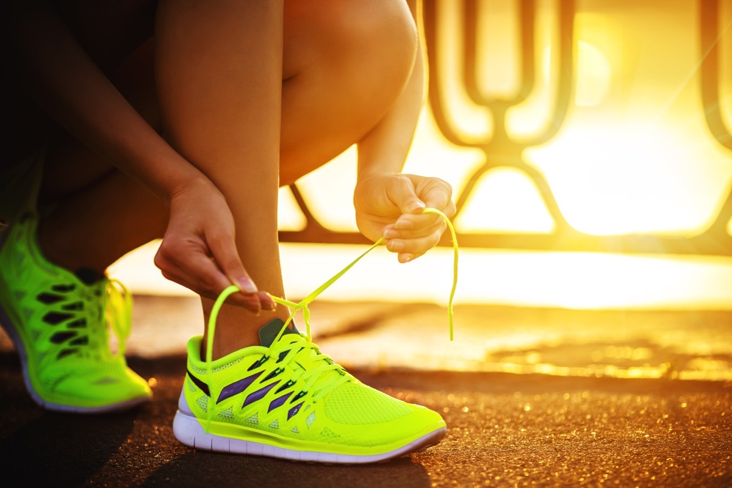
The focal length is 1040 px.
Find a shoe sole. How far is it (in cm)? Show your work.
Pixel: (249, 447)
Edges: (177, 438), (434, 444)
Span in pixels = sqrt((434 - 177)^2 + (444 - 438)^2) = 257 px
Actual span: about 25.5 cm
Distance from the camera = focal length * actual span / span in pixels = 1040 * 25.5 / 257 = 103.2 cm
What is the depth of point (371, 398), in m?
1.032
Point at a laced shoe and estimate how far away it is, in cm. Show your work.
Pixel: (293, 407)
Edges: (183, 387), (445, 431)
Span in pixels = sqrt((445 - 183)^2 + (431 - 387)^2) = 266 px
Actual span: about 26.2 cm
Distance from the camera = focal length * actual span / span in pixels = 1040 * 26.2 / 266 = 102.4 cm
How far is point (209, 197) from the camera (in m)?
0.952
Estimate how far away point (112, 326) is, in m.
1.286
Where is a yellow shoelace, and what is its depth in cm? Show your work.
Pixel: (316, 293)
Edges: (206, 341), (457, 252)
Span in pixels = sqrt((457 - 206)^2 + (341 - 252)^2) = 266 px
Actual span: about 25.7 cm
Distance from the camera = focal length * actual span / span in pixels = 1040 * 25.7 / 266 = 100.5 cm
